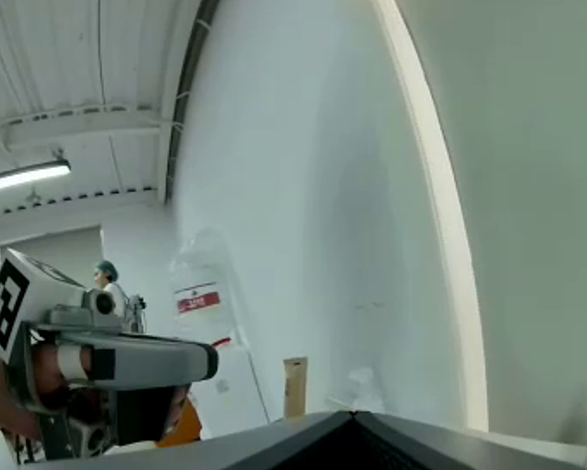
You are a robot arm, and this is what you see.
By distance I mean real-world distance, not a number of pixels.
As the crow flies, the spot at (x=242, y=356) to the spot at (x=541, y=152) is 1.26 m.
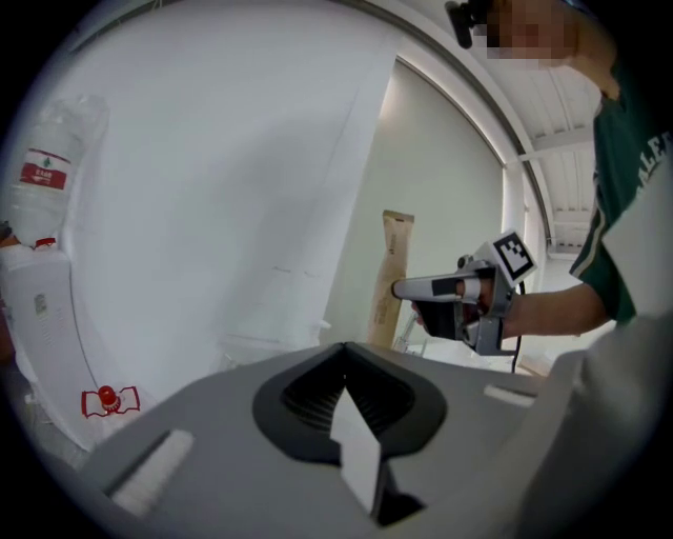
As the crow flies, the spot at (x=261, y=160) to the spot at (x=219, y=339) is 0.46 m.
